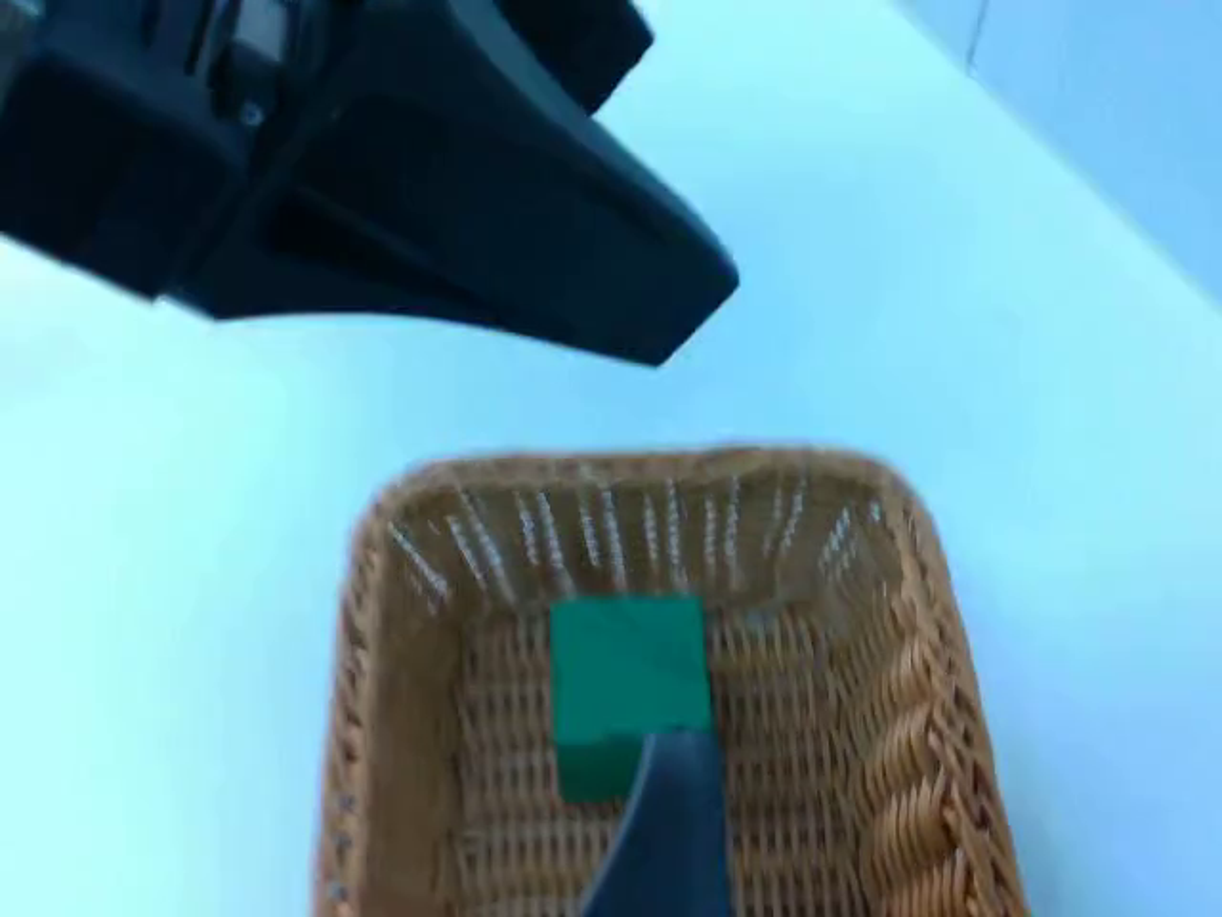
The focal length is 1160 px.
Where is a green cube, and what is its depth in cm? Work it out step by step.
Pixel: (631, 669)
Opposite edges: (552, 701), (708, 697)
Span in the image = sqrt((708 - 552)^2 + (701 - 697)^2) = 156 px
True span: about 4.8 cm
Depth = focal length * true span / span in the image = 1160 * 4.8 / 156 = 35.7 cm
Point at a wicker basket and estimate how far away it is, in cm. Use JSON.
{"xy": [863, 803], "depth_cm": 38.3}
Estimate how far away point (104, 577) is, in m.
0.450
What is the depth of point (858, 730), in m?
0.395
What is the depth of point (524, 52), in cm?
13.2
